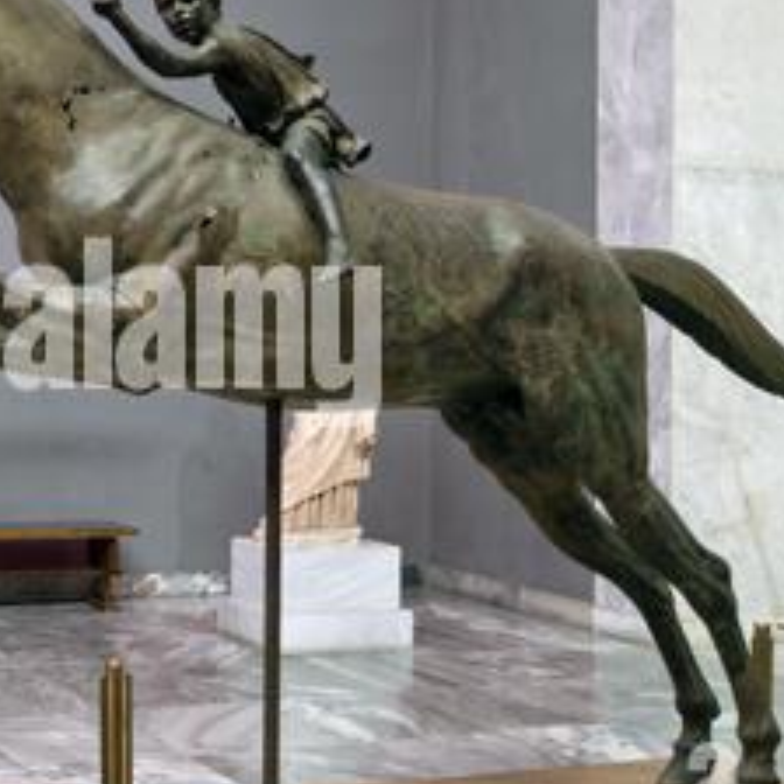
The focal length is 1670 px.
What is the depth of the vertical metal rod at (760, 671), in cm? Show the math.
Edge pixels: (762, 622), (762, 707)
Actual size ≈ 20.8 cm
Size in pixels = 707 - 622 = 85 px
Depth = focal length · actual size / size in pixels = 1670 · 20.8 / 85 = 408.7 cm
